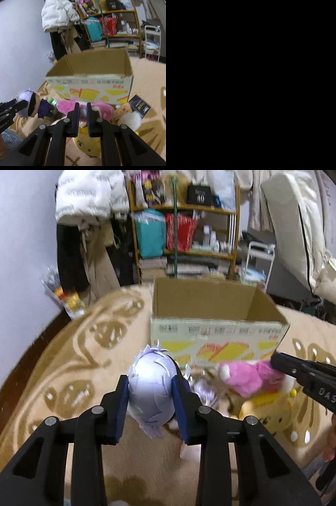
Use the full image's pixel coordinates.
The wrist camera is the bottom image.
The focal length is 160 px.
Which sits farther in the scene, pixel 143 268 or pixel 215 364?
pixel 143 268

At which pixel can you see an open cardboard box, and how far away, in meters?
[215, 335], 0.228 meters

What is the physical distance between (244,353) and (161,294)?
204mm

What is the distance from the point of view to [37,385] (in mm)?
256

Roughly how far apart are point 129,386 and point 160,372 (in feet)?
0.079

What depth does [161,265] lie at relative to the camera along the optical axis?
1013 millimetres

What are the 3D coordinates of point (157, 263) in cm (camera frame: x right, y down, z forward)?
(-6.0, -50.6, 99.6)

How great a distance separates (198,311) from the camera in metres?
0.366

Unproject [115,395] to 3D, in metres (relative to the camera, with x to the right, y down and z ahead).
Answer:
(-0.031, 0.035, 0.088)

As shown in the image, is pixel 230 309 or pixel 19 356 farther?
pixel 19 356

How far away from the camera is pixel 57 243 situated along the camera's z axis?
2.203 feet

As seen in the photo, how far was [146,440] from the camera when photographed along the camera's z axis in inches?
7.83

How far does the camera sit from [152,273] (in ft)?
3.451

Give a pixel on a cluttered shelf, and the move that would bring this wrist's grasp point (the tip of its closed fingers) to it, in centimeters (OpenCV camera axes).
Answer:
(184, 234), offset (13.6, -69.0, 73.5)

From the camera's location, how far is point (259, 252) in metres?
0.738

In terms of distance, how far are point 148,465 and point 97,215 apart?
898 mm

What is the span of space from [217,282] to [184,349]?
170 mm

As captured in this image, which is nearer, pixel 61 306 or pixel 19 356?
pixel 19 356

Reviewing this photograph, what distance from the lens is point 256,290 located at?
321 mm

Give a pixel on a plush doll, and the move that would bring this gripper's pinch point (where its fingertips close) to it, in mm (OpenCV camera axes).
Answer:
[151, 385], offset (4, -3, -24)
